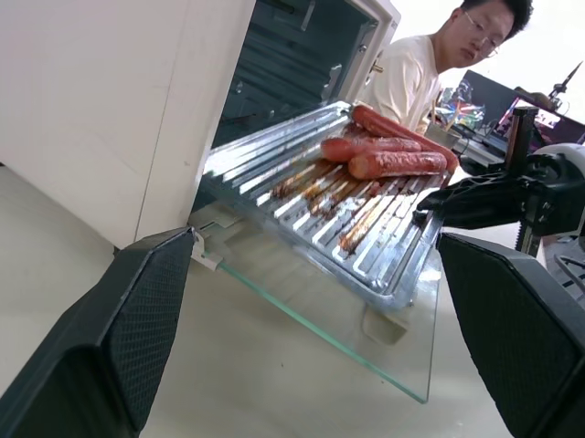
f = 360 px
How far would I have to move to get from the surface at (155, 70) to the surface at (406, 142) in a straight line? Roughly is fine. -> ~23 cm
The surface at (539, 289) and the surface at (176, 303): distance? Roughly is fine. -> ~8 cm
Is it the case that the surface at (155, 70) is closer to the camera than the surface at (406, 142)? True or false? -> true
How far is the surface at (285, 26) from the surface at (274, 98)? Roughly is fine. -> ~8 cm
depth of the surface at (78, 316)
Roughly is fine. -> ~6 cm
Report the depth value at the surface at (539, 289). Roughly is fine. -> ~7 cm
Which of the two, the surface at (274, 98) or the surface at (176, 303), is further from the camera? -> the surface at (274, 98)
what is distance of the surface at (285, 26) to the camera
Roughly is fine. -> ~40 cm
